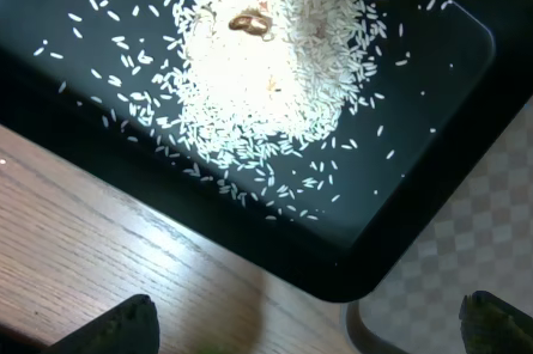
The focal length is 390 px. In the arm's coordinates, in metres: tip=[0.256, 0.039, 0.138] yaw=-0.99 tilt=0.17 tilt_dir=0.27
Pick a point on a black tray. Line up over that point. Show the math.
Black tray: pixel (480, 44)
Where the gripper would land: (293, 162)
Offset right in the picture ≈ 0.106 m
Offset up in the picture ≈ 0.068 m
Picture right, in the arm's axes = (cos(yaw), sin(yaw)) = (cos(-0.99), sin(-0.99)) = (0.549, -0.836)
Picture up, in the arm's axes = (-sin(yaw), cos(yaw)) = (0.836, 0.549)
Move = offset right × picture right + offset up × picture up = 0.106 × (0.549, -0.836) + 0.068 × (0.836, 0.549) = (0.115, -0.051) m
Target = tip + move = (0.256, 0.039) + (0.115, -0.051) = (0.371, -0.012) m
Length of the move = √(0.115² + (-0.051)²) = 0.126 m
Lined up before the move (within 0.02 m)? 0.126 ≥ 0.02, so no
